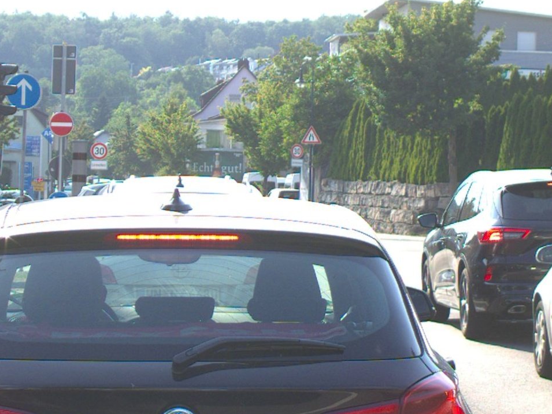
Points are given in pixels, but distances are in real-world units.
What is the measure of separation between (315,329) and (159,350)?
504mm

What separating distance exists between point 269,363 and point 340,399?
0.20 metres

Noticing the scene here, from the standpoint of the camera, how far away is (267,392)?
4962 mm

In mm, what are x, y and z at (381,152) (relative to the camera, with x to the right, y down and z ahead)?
(4079, -2098, 76708)

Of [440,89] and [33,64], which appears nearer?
[33,64]

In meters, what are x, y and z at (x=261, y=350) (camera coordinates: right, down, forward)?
(-0.04, 0.38, 5.24)

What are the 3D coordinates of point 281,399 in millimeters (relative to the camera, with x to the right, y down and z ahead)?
(14, 471, 4882)

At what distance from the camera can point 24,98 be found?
32178 millimetres

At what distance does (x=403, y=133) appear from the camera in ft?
243

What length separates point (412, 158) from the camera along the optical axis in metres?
72.0

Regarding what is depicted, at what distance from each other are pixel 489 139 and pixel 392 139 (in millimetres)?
11231

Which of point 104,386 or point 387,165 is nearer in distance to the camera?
point 104,386

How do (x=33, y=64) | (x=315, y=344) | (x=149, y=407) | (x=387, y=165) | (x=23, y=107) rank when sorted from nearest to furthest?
(x=149, y=407), (x=315, y=344), (x=23, y=107), (x=33, y=64), (x=387, y=165)

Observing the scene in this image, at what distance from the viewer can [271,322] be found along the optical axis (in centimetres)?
549

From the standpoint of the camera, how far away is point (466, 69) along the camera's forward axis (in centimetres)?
6164

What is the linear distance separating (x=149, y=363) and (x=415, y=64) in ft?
187

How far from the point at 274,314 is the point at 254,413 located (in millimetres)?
487

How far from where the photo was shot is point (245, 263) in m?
5.26

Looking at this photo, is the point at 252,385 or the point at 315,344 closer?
the point at 252,385

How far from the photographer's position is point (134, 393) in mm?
4943

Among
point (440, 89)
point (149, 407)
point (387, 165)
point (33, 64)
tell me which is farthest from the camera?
point (387, 165)

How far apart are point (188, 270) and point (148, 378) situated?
15.5 inches

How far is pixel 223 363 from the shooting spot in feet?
16.3
